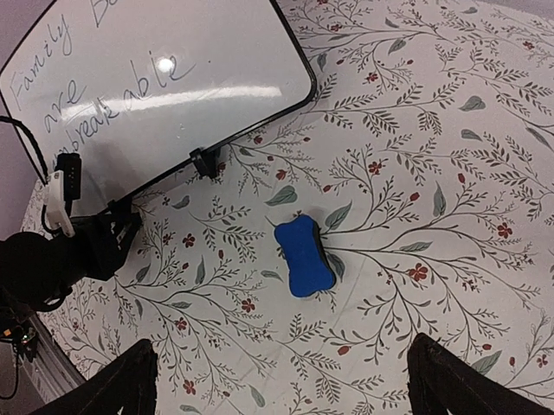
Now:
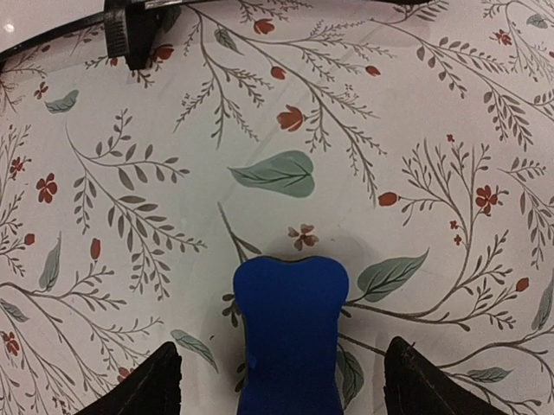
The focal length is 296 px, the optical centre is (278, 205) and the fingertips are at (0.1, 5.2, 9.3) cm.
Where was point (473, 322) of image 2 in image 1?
[389, 223]
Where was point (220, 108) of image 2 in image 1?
[253, 181]
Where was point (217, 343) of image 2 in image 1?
[279, 269]
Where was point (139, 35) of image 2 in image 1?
[209, 163]
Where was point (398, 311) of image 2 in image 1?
[347, 229]
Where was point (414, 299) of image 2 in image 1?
[352, 222]
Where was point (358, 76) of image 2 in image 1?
[301, 145]
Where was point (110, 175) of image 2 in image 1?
[219, 223]
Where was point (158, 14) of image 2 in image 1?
[212, 151]
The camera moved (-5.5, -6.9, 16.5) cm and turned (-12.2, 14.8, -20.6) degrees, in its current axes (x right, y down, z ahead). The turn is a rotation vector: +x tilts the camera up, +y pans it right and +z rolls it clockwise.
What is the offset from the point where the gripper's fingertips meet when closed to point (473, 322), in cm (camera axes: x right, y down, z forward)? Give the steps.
Same point in image 1: (389, 223)
Lens distortion: too large to triangulate
Depth ≈ 10.4 cm
Right of the camera ≈ 8.6 cm
Down from the camera ≈ 5.1 cm
Offset = (right, down, depth) − fingertips = (8.6, 5.1, 10.4) − (0.1, 5.2, 9.3) = (8.5, -0.1, 1.1) cm
Would closing now pinch that exact spot? no
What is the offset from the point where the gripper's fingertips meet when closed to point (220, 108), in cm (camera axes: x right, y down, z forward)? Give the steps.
Same point in image 1: (253, 181)
Lens distortion: too large to triangulate
Depth ≈ 12.3 cm
Right of the camera ≈ -2.5 cm
Down from the camera ≈ -4.3 cm
Offset = (right, down, depth) − fingertips = (-2.5, -4.3, 12.3) − (0.1, 5.2, 9.3) = (-2.6, -9.5, 3.0) cm
Would closing now pinch that exact spot? no
